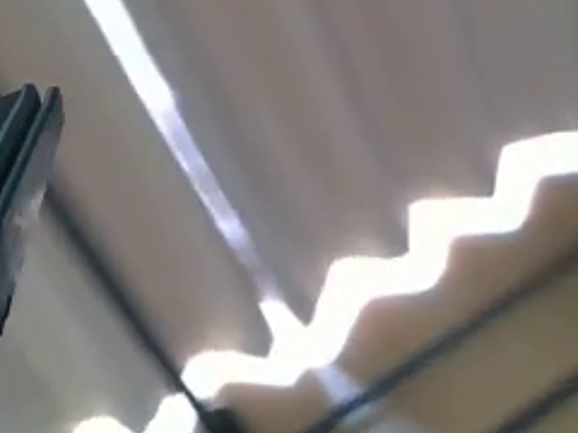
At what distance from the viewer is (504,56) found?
3.657 ft

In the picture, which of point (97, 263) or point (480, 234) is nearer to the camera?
point (97, 263)

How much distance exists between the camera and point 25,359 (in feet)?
3.460

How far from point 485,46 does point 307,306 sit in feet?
1.523

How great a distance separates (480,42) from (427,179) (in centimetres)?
21.9

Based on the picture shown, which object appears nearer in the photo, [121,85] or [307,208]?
[121,85]

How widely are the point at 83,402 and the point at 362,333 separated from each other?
40.9 cm

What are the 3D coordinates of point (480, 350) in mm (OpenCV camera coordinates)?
(259, 180, 1106)

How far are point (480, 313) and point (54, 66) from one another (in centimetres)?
67.0

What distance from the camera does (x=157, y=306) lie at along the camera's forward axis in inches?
43.30

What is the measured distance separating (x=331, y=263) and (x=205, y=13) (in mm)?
451

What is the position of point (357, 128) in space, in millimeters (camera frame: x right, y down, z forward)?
(91, -122, 1074)

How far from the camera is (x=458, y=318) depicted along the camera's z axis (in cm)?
114.9

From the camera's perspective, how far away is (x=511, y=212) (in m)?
1.242

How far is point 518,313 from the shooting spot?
1.124m

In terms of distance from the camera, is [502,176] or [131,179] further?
[502,176]

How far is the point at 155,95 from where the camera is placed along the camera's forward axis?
36.08 inches

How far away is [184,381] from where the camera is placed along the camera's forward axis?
1.187m

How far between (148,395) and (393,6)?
2.143 feet

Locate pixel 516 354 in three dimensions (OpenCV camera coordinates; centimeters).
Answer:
(30.2, 18.3, 108.4)

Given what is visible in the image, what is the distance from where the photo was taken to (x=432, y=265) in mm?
1229
